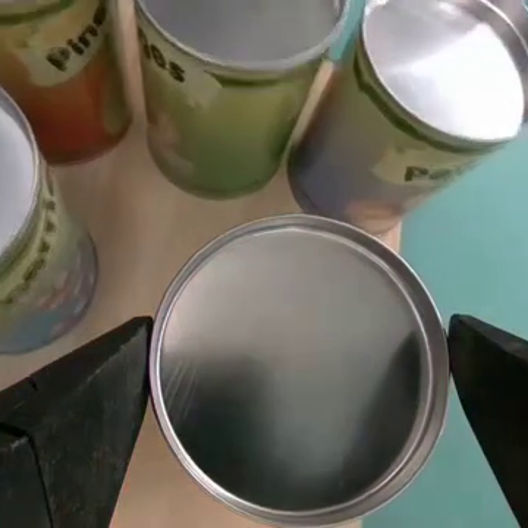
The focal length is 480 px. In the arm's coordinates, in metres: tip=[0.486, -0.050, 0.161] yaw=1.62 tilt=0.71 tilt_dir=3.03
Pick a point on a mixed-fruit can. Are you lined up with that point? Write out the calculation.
Mixed-fruit can: at (298, 371)
Going straight down, the gripper lands at: (316, 344)
Error right in the image: about -0.003 m
Error up in the image: about -0.006 m
Image right, in the arm's axes = (cos(yaw), sin(yaw)) = (cos(1.62), sin(1.62)) = (-0.049, 0.999)
Image up, in the arm's axes = (-sin(yaw), cos(yaw)) = (-0.999, -0.049)
Move = error right * image right + error up * image up = -0.003 * (-0.049, 0.999) + (-0.006) * (-0.999, -0.049) = (0.006, -0.003) m
New position = tip + move = (0.486, -0.050) + (0.006, -0.003) = (0.492, -0.053) m
Distance to move = sqrt(0.006^2 + (-0.003)^2) = 0.007 m
Lined up (within 0.02 m)? 0.007 < 0.02, so yes
